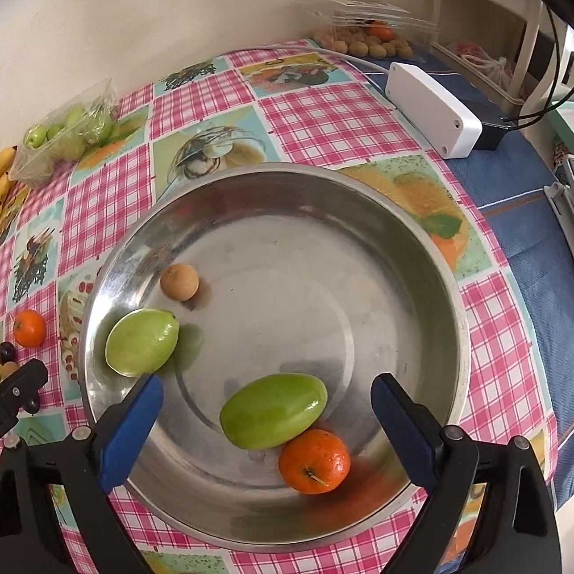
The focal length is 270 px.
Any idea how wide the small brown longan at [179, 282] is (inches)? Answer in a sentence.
The physical width of the small brown longan at [179, 282] comes out to 1.1 in.
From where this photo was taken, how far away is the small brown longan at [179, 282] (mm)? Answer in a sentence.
Measured from the camera, the small brown longan at [179, 282] is 169 mm away.
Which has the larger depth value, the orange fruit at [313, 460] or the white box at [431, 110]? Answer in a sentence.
Between the orange fruit at [313, 460] and the white box at [431, 110], the more distant from the lens is the white box.
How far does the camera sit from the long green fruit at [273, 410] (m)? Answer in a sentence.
The long green fruit at [273, 410] sits 0.124 m from the camera.
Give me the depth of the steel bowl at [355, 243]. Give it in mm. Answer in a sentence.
From the lens, the steel bowl at [355, 243] is about 167 mm away.
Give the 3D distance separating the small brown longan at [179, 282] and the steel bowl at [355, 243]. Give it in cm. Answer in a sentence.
The distance of the small brown longan at [179, 282] from the steel bowl at [355, 243] is about 11.6 cm.
